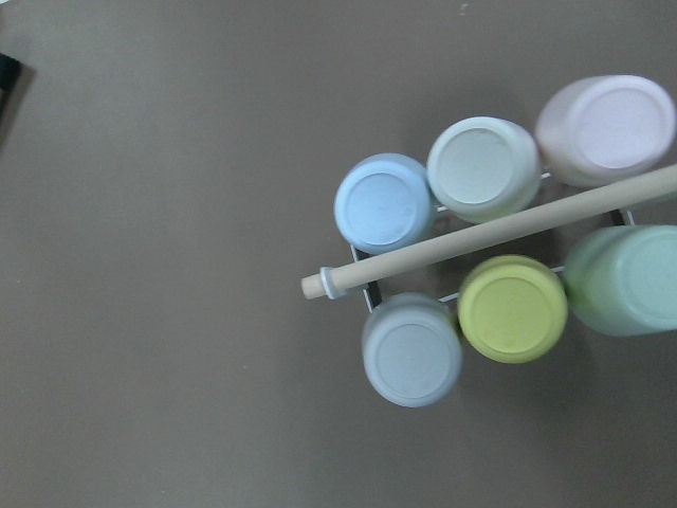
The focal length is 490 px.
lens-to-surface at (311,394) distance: 46.2 cm
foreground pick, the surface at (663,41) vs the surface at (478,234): the surface at (478,234)
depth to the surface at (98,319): 50.7 cm
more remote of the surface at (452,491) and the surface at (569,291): the surface at (452,491)
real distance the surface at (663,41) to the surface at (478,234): 29.5 cm
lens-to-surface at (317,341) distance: 46.2 cm
